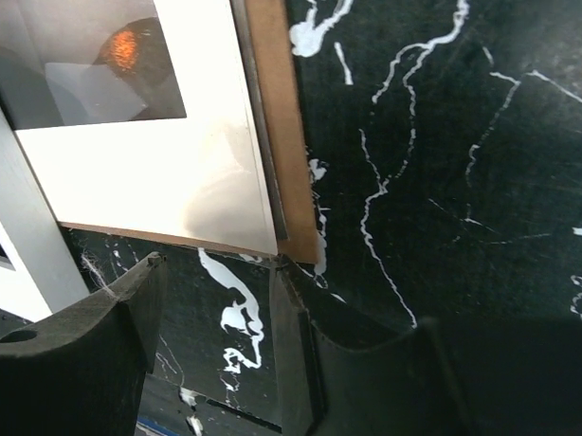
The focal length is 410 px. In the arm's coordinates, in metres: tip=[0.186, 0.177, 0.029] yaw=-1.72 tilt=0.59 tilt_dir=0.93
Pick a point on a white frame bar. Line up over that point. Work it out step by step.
White frame bar: at (33, 284)
Going straight down, the gripper lands at: (235, 239)
Gap right in the picture ≈ -0.105 m
Gap up in the picture ≈ -0.053 m
Picture right, in the arm's axes = (cos(yaw), sin(yaw)) = (cos(-1.72), sin(-1.72)) = (-0.149, -0.989)
Picture up, in the arm's axes = (-sin(yaw), cos(yaw)) = (0.989, -0.149)
Move = gap right × picture right + gap up × picture up = -0.105 × (-0.149, -0.989) + (-0.053) × (0.989, -0.149) = (-0.037, 0.112) m
Target = tip + move = (0.186, 0.177) + (-0.037, 0.112) = (0.149, 0.289) m
Distance to move = √((-0.037)² + 0.112²) = 0.118 m
Lined up to begin with (within 0.02 m)? 0.118 ≥ 0.02, so no
